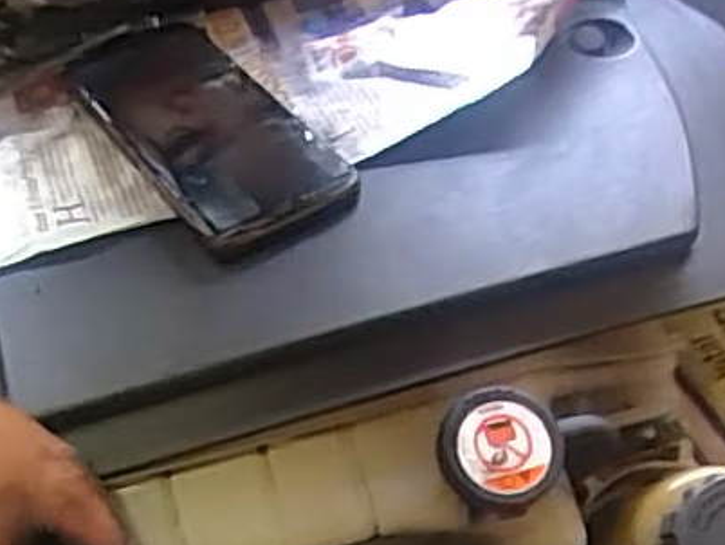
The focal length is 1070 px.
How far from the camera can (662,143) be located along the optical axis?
0.52 metres

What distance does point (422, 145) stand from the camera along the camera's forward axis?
515mm

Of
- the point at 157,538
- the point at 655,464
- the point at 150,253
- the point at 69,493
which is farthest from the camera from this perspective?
the point at 655,464

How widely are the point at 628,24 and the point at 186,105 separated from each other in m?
0.23

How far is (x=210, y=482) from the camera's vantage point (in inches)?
17.26

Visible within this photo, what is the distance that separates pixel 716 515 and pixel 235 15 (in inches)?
14.19

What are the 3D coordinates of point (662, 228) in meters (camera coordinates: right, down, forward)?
(0.127, -0.018, 0.479)

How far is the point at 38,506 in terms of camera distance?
37.4 cm

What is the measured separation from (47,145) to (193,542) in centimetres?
20.9

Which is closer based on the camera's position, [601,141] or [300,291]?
[300,291]

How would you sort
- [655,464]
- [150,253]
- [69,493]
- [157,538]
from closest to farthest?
[69,493], [157,538], [150,253], [655,464]

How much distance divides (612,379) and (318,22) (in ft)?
0.83

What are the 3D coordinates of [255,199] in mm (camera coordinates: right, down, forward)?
(-49, -33, 487)

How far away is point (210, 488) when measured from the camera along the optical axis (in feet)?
1.44

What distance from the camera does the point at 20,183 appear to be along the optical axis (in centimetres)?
49.6

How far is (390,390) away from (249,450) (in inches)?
2.67

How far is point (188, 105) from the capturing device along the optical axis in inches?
21.12

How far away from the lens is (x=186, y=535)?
42.9 cm

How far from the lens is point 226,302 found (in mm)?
452

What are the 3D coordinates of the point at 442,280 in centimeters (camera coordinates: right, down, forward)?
(3.3, 0.4, 46.0)

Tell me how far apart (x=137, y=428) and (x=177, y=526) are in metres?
0.04

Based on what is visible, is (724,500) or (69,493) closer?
(69,493)
